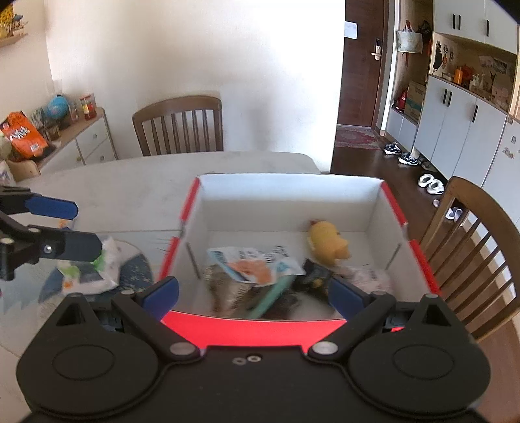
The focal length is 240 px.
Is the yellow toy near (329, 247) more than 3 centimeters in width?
yep
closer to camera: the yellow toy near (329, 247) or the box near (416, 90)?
the yellow toy
